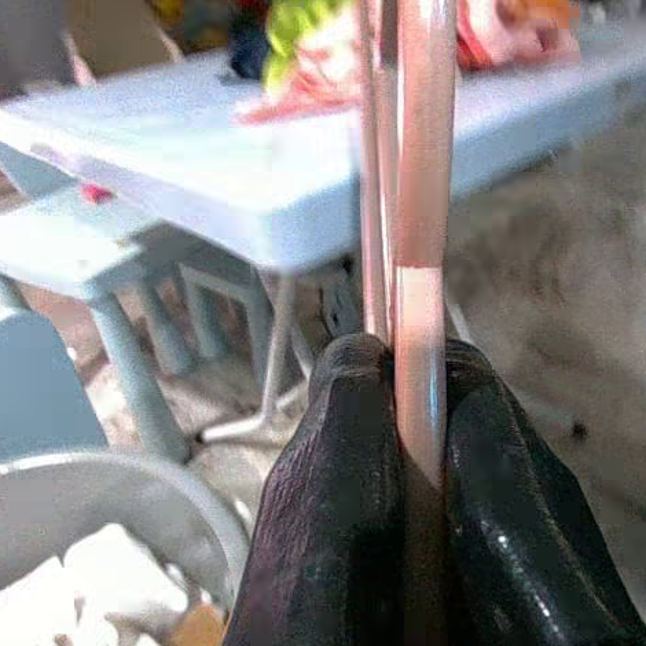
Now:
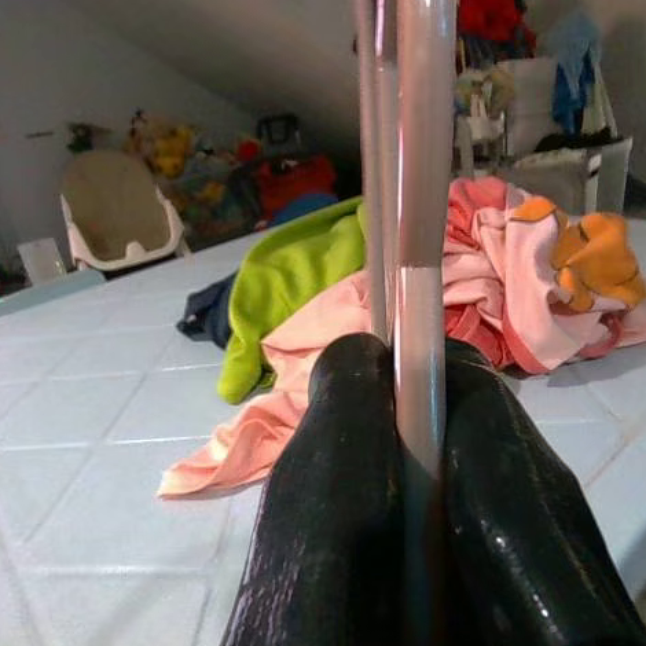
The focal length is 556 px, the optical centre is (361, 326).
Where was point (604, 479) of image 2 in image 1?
[515, 96]
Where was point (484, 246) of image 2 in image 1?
out of view
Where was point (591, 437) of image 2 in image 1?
[514, 87]
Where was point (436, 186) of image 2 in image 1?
moved
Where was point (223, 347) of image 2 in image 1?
[254, 77]
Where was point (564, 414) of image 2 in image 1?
[499, 81]
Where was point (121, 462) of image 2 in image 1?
[196, 116]
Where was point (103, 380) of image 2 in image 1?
[166, 97]
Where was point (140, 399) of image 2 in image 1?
[199, 99]
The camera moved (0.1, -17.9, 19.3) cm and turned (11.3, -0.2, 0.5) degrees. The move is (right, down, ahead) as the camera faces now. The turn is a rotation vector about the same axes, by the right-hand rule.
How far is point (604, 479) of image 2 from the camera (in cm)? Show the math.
In image 1: (515, 96)
Lens distortion: small
With the camera's turn undone = (515, 96) rotated by (-11.3, 0.2, -0.5) degrees = (507, 215)
Parallax in y = 215 - 479 = -264 px
Pixels from centre = 215 - 326 = -111 px
Depth = (focal length * move down - pixels from centre * move ahead) / parallax = (556 * (-17.9) - (-111) * 19.3) / (-264) = (-9952.4 - (-2142.3)) / (-264) = -7810.1 / (-264) = 29.6 cm
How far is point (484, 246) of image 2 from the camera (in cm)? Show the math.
In image 1: out of view, so can't triangulate
Estimated depth: about 40.8 cm
